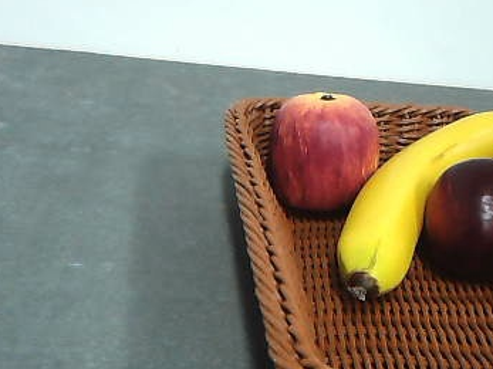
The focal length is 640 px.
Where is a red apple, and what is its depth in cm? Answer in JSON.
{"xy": [326, 132], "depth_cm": 37.8}
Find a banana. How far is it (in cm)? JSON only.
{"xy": [380, 236], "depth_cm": 33.0}
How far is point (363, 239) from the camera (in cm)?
33.0
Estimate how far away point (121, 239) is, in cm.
38.9
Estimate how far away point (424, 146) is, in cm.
40.0
